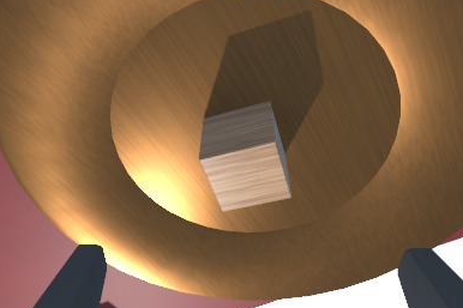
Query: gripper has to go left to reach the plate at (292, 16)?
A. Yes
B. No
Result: B
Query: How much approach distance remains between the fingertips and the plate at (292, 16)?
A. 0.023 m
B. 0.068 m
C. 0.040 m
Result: B
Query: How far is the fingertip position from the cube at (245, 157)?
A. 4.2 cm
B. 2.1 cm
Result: A
